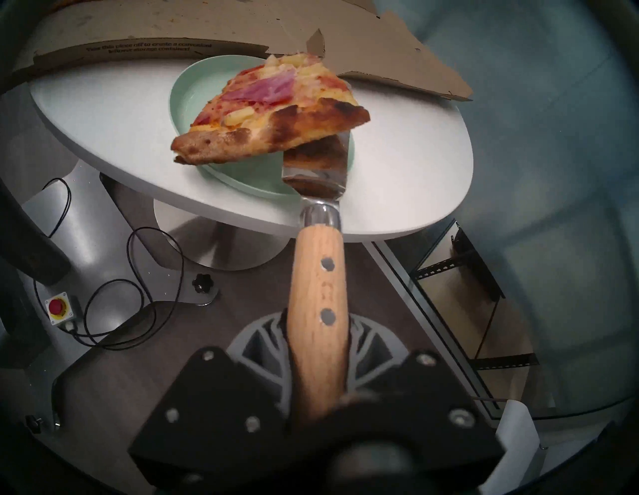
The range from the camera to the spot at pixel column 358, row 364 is 3.1 inches.
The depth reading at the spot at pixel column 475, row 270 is 60.2 inches.
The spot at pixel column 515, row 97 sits 22.9 inches from the camera.
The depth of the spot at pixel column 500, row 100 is 24.2 inches.
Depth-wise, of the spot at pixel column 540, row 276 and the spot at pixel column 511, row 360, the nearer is the spot at pixel column 540, row 276.
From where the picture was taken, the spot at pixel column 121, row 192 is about 29.7 inches away.
